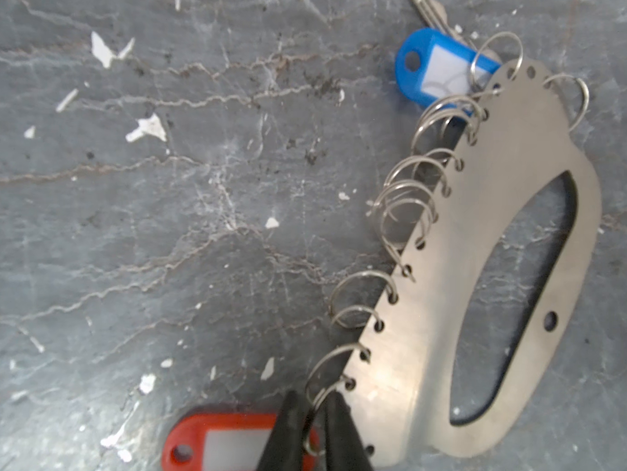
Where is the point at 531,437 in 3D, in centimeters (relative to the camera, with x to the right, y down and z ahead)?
(9.1, 7.8, 12.7)

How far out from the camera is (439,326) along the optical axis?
4.33 inches

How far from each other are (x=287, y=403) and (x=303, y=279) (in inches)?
1.39

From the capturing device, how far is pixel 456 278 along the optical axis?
0.111 m

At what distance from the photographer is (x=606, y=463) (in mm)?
137

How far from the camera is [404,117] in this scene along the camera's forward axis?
0.113 meters

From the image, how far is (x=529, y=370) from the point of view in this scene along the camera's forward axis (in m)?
0.126

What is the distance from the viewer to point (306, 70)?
104mm

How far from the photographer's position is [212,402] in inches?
3.88

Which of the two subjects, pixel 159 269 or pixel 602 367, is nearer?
pixel 159 269

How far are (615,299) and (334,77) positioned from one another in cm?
15.4

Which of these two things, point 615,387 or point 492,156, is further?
point 615,387

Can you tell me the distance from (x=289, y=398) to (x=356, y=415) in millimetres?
31

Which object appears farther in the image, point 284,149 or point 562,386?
point 562,386

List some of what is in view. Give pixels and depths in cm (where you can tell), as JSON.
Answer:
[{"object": "blue tag", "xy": [441, 68], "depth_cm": 10.6}, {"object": "red tag", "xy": [224, 451], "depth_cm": 9.9}, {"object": "keyring", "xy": [486, 260]}]

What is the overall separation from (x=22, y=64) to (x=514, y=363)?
193 millimetres

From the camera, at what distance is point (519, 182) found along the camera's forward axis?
0.382ft

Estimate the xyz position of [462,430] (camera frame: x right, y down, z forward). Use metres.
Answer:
(0.058, 0.071, 0.119)
